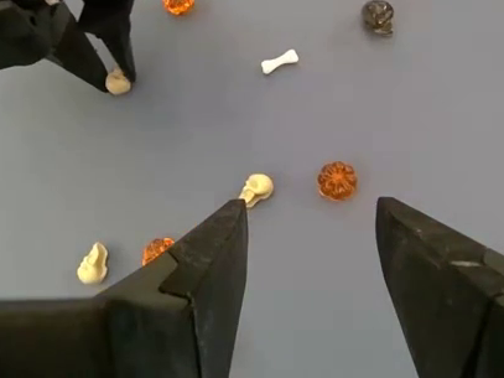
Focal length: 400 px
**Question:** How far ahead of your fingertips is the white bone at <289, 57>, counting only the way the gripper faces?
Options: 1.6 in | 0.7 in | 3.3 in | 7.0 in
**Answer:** 7.0 in

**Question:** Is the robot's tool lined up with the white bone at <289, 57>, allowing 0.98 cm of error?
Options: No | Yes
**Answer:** No

